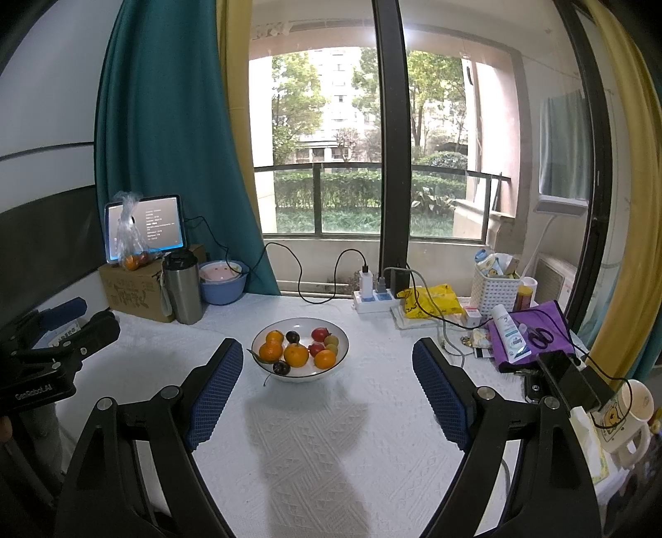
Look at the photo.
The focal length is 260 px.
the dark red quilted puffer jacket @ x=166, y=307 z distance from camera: Dark red quilted puffer jacket not visible.
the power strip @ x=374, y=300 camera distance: 0.597m.
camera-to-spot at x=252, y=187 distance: 0.568m.
